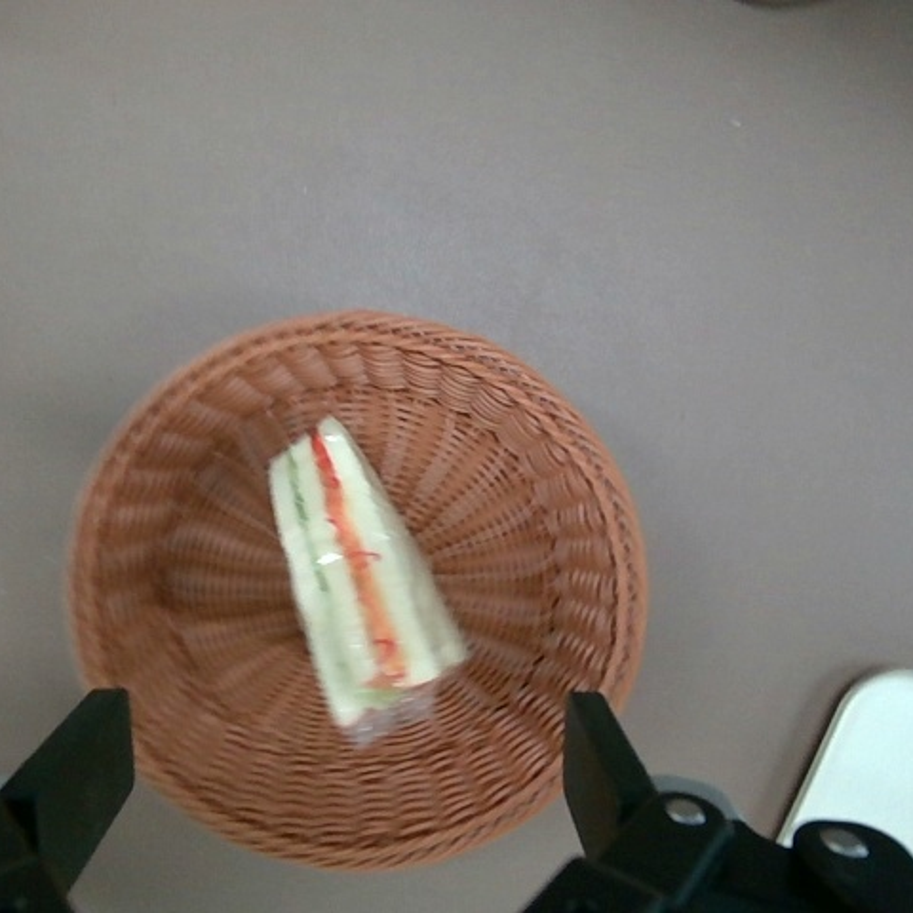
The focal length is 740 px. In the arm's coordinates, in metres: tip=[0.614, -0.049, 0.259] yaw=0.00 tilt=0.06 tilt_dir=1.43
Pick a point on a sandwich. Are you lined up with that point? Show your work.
Sandwich: at (356, 571)
Where the gripper would land: (376, 544)
Error right in the image ≈ -0.008 m
Error up in the image ≈ -0.011 m
Image right, in the arm's axes = (cos(yaw), sin(yaw)) = (cos(0.00), sin(0.00)) = (1.000, 0.000)
Image up, in the arm's axes = (-sin(yaw), cos(yaw)) = (0.000, 1.000)
Move = error right × image right + error up × image up = -0.008 × (1.000, 0.000) + (-0.011) × (0.000, 1.000) = (-0.008, -0.011) m
Goal = tip + move = (0.614, -0.049) + (-0.008, -0.011) = (0.606, -0.060) m
Distance to move = √((-0.008)² + (-0.011)²) = 0.014 m
Lined up (within 0.02 m)? 0.014 < 0.02, so yes
